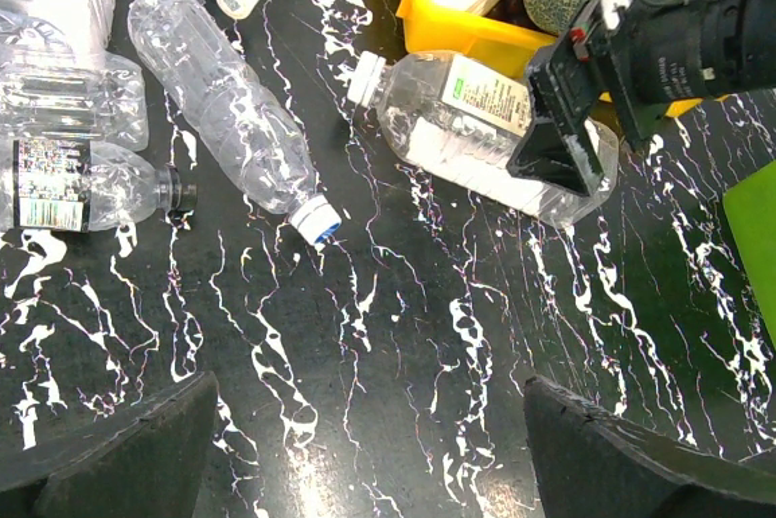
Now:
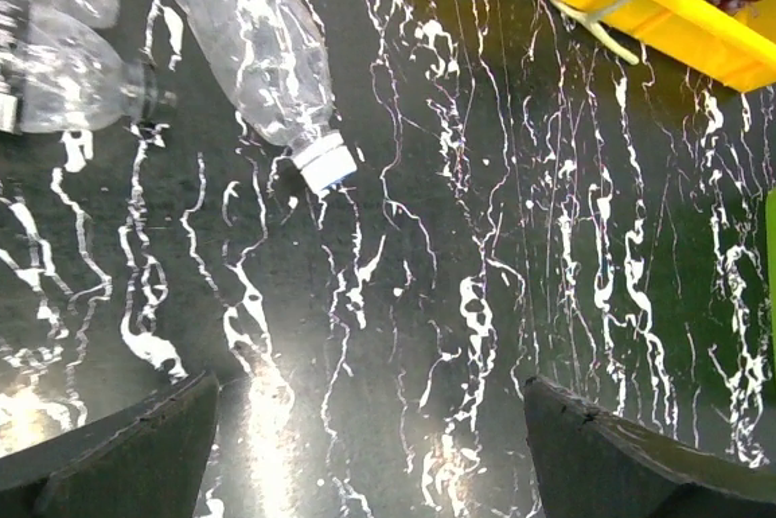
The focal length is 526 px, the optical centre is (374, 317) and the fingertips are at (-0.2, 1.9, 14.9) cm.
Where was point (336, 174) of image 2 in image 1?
[325, 226]
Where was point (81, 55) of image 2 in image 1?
[126, 167]
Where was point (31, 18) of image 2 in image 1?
[91, 148]
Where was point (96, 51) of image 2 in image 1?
[136, 164]
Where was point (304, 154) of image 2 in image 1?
[297, 214]
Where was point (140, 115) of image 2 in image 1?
[170, 205]
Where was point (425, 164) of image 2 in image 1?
[402, 214]
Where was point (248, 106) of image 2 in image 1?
[251, 189]
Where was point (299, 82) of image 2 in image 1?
[288, 165]
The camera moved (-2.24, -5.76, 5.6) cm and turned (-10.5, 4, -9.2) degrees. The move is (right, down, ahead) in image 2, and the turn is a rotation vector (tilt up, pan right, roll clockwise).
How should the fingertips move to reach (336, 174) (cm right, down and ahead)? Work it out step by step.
In image 1: (325, 226)
Lens distortion: small
Without the rotation = (325, 226) rotated by (10.5, -4, 9.2) degrees = (308, 111)
Disparity in y = 111 - 174 = -63 px
Pixels from centre = 111 - 317 = -206 px
Depth = (focal length · move down - pixels from centre · move ahead) / disparity = (526 · (-5.76) - (-206) · 5.6) / (-63) = (-3029.76 - (-1153.6)) / (-63) = -1876.16 / (-63) = 29.8 cm
Right of the camera = (x - centre x) · depth / focal length = (336 - 374) · 29.8 / 526 = -2.2 cm
Down from the camera = (y - centre y) · depth / focal length = (174 - 317) · 29.8 / 526 = -8.1 cm
From the fingertips = (right, down, depth) - fingertips = (-2.2, -8.1, 29.8) - (-0.2, 1.9, 14.9) = (-2.0, -10.0, 14.9) cm
If I closed now, would that point be between the fingertips? no
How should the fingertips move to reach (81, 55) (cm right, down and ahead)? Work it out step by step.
In image 1: (126, 167)
Lens distortion: small
Without the rotation = (126, 167) rotated by (10.5, -4, 9.2) degrees = (96, 1)
Disparity in y = 1 - 55 = -54 px
Pixels from centre = 1 - 317 = -316 px
Depth = (focal length · move down - pixels from centre · move ahead) / disparity = (526 · (-5.76) - (-316) · 5.6) / (-54) = (-3029.76 - (-1769.6)) / (-54) = -1260.16 / (-54) = 23.3 cm
Right of the camera ≈ -13.2 cm
Down from the camera ≈ -11.7 cm
From the fingertips = (right, down, depth) - fingertips = (-13.2, -11.7, 23.3) - (-0.2, 1.9, 14.9) = (-13.0, -13.6, 8.4) cm
If I closed now, would that point be between the fingertips? no
